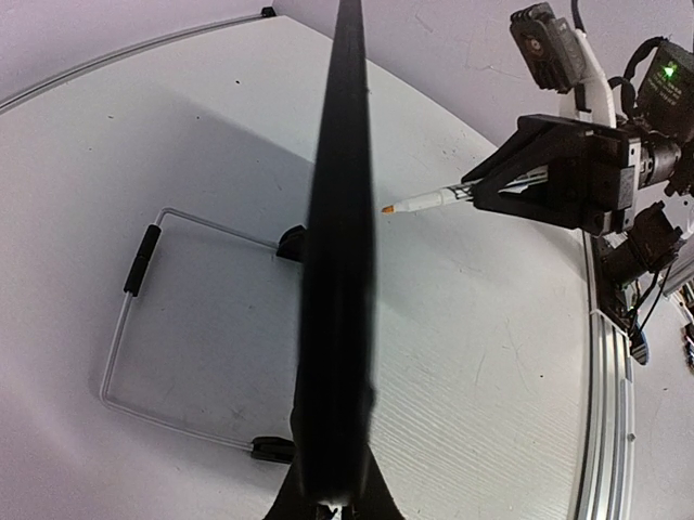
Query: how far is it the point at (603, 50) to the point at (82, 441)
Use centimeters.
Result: 79.1 centimeters
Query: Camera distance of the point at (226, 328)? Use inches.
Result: 9.5 inches
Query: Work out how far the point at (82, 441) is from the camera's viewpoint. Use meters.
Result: 0.160 meters
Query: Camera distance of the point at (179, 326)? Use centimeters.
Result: 22.8 centimeters
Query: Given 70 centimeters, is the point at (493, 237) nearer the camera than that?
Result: yes
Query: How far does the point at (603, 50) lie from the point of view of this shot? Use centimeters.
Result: 43.8 centimeters
